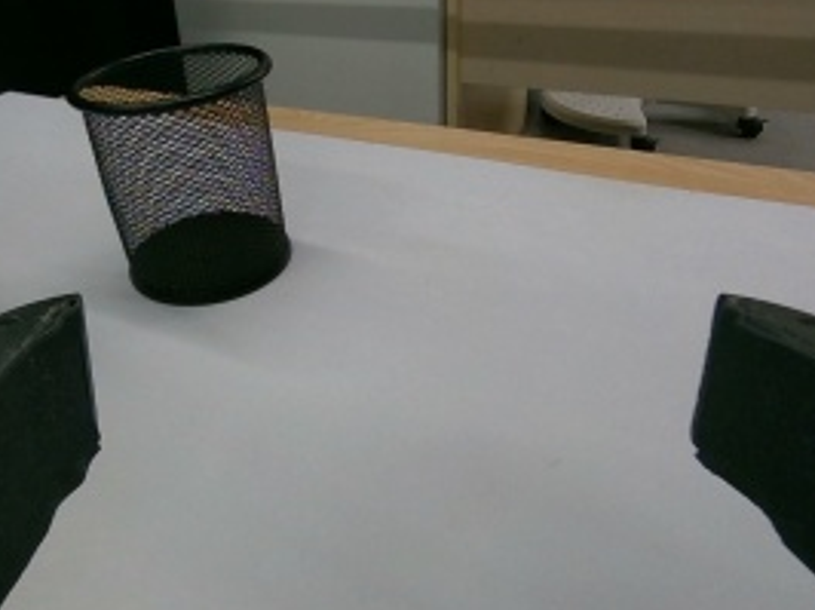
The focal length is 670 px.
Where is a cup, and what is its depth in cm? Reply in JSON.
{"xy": [182, 173], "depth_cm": 28.2}
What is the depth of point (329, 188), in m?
0.409
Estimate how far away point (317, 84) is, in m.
1.664
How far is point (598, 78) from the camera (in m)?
1.363
